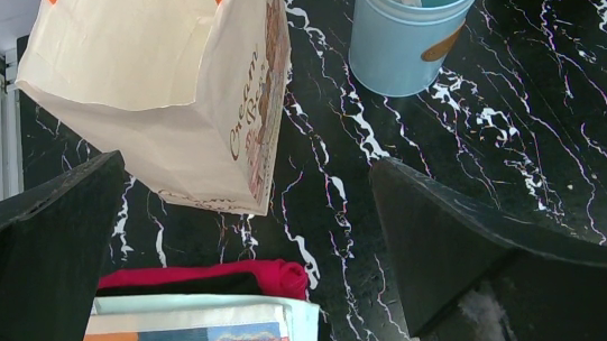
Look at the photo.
What's the spacing between the jaw tips and the paper bag near column 173, row 62 (centimetres)? Answer: 34.5 cm
